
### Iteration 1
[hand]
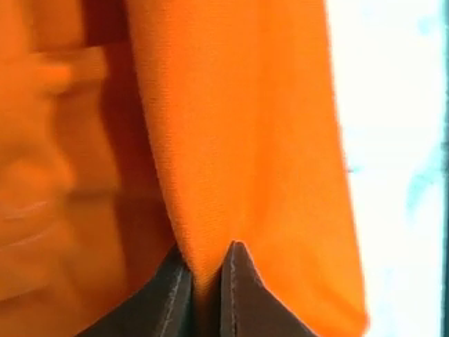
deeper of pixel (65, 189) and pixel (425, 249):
pixel (425, 249)
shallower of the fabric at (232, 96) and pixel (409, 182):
fabric at (232, 96)
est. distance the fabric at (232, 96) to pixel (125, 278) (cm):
5.4
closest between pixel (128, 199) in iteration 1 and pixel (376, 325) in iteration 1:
pixel (128, 199) in iteration 1

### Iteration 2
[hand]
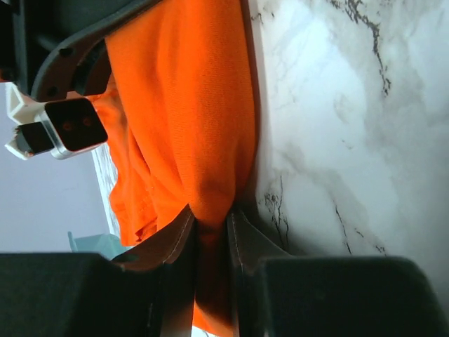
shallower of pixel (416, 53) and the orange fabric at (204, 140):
pixel (416, 53)
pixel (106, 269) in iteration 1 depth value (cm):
13.9
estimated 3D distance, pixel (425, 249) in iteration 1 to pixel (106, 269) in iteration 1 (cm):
17.0
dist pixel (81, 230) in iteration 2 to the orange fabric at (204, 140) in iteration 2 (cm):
65.5
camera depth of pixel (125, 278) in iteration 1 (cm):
14.0
